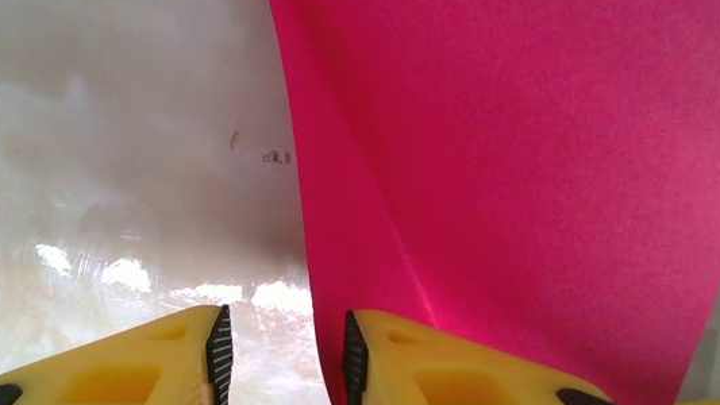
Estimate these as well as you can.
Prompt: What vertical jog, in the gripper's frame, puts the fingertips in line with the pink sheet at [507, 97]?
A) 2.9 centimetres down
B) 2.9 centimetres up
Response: B

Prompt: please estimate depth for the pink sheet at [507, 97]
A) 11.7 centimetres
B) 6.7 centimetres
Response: A

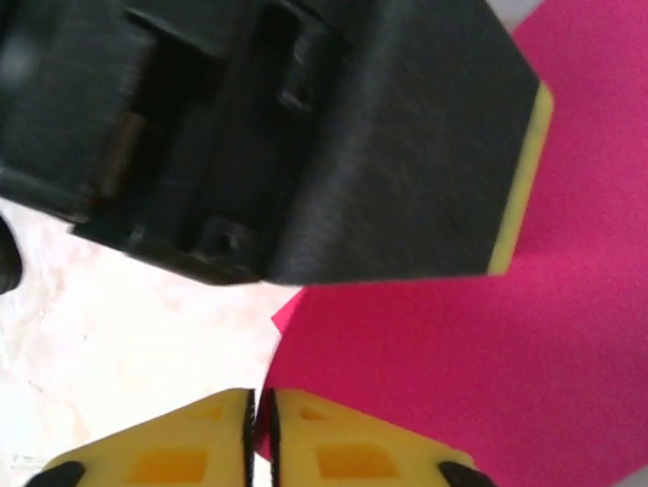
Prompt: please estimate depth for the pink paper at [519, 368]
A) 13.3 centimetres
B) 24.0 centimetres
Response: A

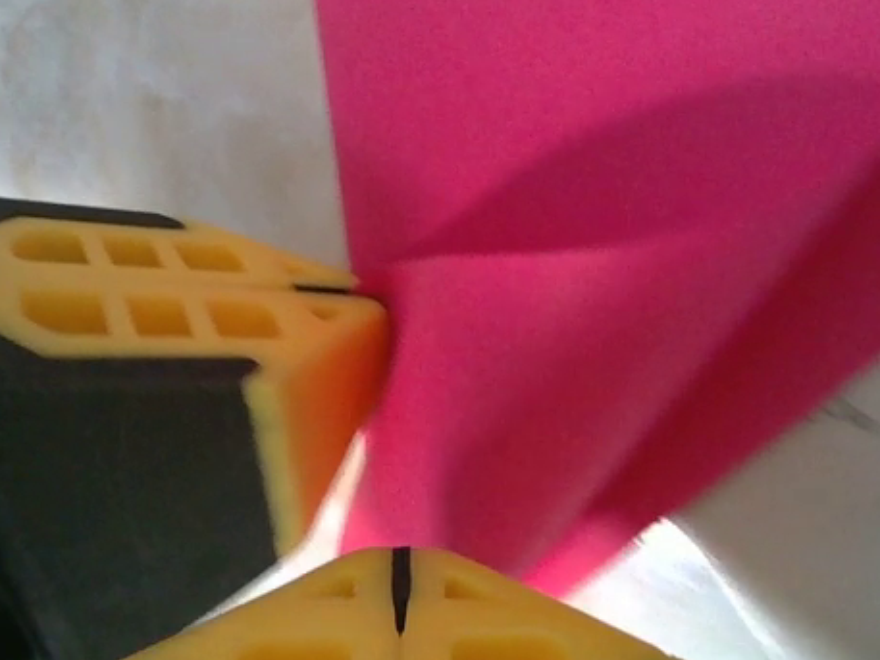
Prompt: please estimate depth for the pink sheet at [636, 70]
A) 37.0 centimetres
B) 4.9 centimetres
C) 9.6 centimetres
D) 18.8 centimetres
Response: C

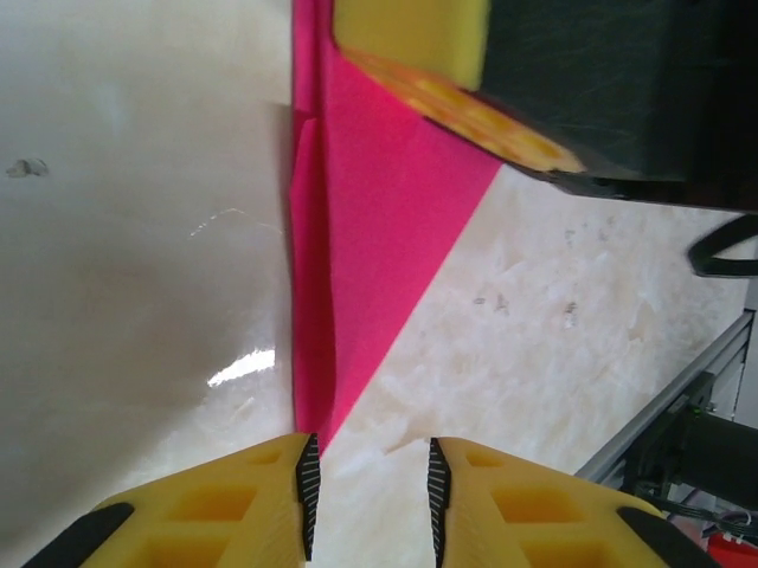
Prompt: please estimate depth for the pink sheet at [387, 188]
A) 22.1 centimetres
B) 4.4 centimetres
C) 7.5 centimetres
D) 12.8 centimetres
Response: D

